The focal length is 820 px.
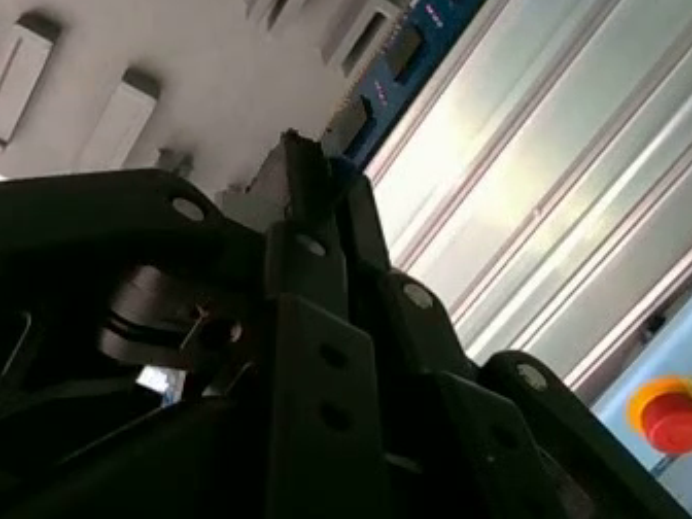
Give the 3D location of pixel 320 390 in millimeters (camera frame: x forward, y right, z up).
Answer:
(91, -3, -14)

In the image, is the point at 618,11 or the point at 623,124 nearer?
the point at 618,11

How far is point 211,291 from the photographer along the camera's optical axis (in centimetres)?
11.3

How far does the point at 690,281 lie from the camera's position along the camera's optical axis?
1.367 feet

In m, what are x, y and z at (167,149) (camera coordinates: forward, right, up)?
(0.353, -0.079, 0.049)

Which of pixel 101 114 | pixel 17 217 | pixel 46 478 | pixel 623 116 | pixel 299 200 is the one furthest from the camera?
pixel 623 116

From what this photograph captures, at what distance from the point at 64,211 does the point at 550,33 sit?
0.950 feet

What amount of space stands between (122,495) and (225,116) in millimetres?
290

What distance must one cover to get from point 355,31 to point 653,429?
23.4cm

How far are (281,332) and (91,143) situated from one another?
27.1 centimetres

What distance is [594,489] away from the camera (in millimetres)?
116

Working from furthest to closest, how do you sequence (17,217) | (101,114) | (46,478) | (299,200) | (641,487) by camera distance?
1. (101,114)
2. (299,200)
3. (641,487)
4. (17,217)
5. (46,478)

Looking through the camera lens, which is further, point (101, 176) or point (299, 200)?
point (299, 200)

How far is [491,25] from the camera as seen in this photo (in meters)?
0.34

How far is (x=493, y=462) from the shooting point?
0.312 ft

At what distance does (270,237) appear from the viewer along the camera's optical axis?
4.85 inches

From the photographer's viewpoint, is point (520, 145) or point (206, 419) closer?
point (206, 419)

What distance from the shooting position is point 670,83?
1.197 ft

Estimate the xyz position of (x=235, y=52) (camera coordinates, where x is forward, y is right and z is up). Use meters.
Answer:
(0.334, -0.046, 0.086)

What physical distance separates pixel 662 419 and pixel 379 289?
30.8 centimetres

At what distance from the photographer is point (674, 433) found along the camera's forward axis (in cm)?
39.9

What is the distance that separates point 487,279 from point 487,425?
31.4cm

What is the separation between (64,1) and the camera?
1.037 feet
